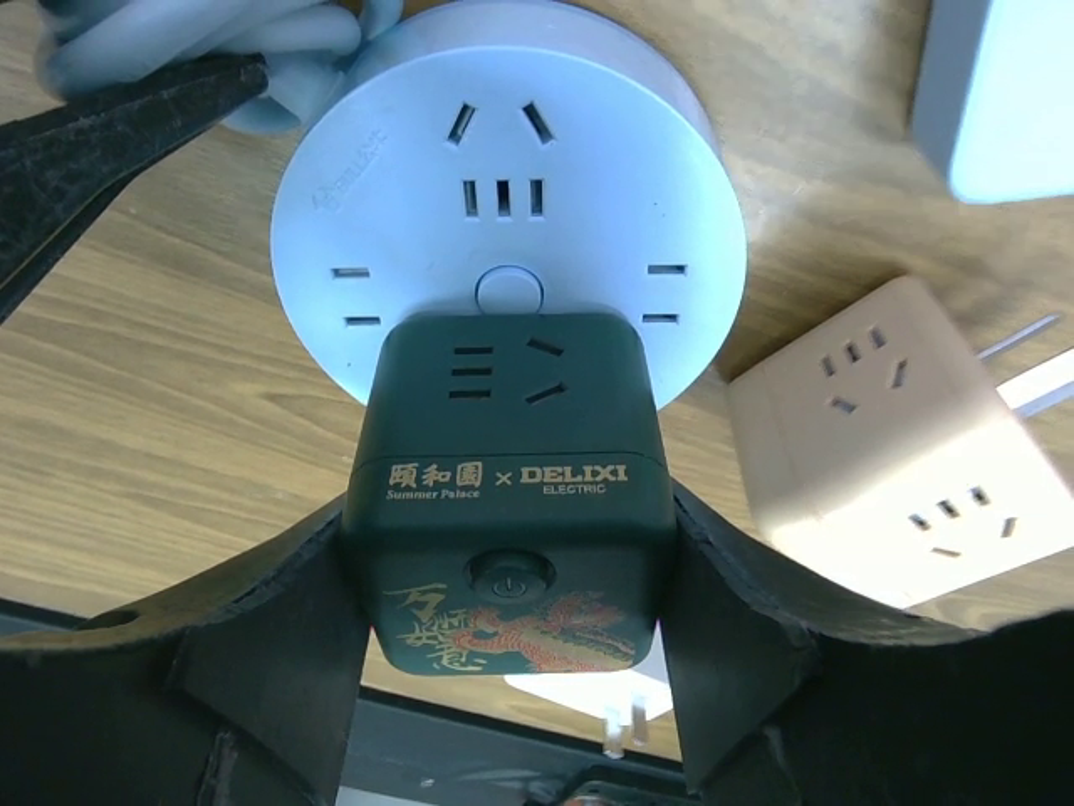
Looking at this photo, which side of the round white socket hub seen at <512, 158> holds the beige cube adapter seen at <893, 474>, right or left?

right

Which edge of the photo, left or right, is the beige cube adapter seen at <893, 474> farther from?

left

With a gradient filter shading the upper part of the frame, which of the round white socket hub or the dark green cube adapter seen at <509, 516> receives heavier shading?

the round white socket hub

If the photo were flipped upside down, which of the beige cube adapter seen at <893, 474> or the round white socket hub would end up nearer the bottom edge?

the round white socket hub

